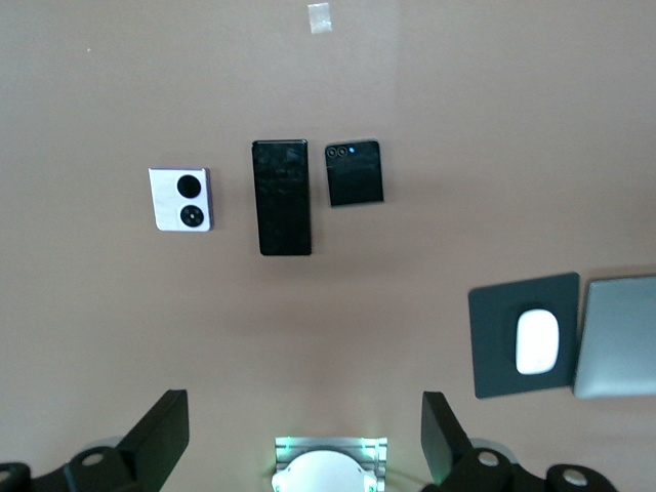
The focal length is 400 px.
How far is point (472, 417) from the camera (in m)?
0.668
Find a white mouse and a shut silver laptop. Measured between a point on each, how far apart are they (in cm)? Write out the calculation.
White mouse: at (538, 340), depth ≈ 59.5 cm
Shut silver laptop: at (617, 332), depth ≈ 59.9 cm
Offset across the image ≈ 12.4 cm
Depth offset = 59.9 - 59.5 = 0.4 cm
Distance = √(offset across the image² + depth offset²) = √(12.4² + 0.4²) = 12.4 cm
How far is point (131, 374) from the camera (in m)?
0.641
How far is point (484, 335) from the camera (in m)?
0.609
